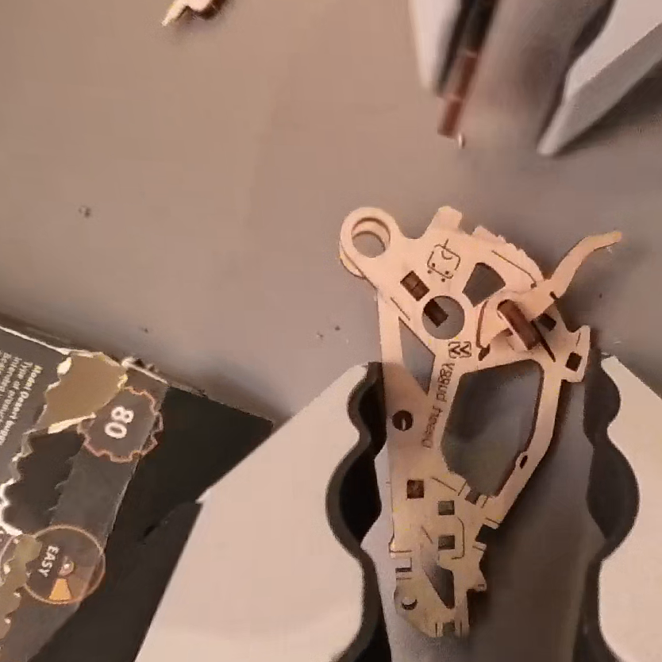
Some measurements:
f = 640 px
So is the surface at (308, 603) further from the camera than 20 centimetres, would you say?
no
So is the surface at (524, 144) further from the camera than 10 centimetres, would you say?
yes
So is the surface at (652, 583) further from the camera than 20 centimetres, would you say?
no
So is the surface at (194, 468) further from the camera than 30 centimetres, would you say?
no
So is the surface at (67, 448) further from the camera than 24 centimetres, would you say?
no
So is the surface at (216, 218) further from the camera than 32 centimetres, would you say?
no
